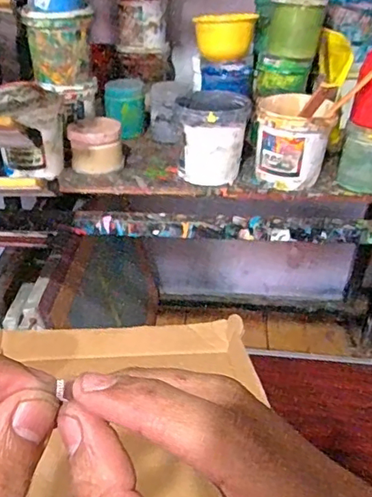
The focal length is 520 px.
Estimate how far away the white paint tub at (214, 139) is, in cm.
88.7
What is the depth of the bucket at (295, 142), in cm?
86.9
